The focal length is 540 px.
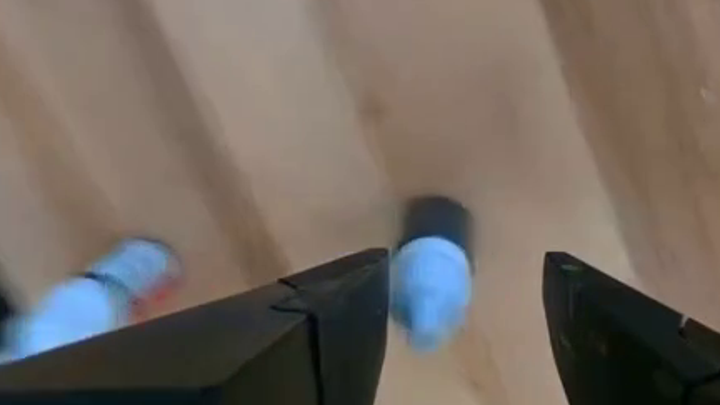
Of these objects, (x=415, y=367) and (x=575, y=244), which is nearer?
(x=575, y=244)

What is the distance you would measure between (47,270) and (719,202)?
0.625 ft

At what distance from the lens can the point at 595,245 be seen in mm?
129

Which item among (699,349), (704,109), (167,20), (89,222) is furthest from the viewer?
(89,222)

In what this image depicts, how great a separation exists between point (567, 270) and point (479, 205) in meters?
0.04

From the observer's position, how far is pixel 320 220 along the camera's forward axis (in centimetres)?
14.7

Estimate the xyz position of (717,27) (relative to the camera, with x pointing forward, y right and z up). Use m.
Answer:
(0.106, 0.076, 0.037)

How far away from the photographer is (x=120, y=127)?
0.503 feet

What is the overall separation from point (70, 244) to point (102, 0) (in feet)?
0.24

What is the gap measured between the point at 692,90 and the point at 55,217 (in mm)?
175

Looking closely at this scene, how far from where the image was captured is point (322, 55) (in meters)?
0.13

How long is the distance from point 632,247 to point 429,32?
7.2 cm

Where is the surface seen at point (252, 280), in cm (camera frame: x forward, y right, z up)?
(16.0, -3.0, -2.2)

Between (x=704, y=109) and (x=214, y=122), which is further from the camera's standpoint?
(x=214, y=122)

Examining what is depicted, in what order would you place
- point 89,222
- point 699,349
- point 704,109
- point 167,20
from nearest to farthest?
point 699,349
point 704,109
point 167,20
point 89,222

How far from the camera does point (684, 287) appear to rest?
0.13m

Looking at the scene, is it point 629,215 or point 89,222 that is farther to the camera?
point 89,222

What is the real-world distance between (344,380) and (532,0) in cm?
8.9

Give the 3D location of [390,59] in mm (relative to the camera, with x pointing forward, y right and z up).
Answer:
(127, 8, 34)

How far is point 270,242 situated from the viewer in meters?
0.15

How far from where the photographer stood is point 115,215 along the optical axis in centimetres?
16.4

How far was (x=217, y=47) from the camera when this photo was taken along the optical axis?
0.14 metres

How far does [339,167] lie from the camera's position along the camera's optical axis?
14.0cm
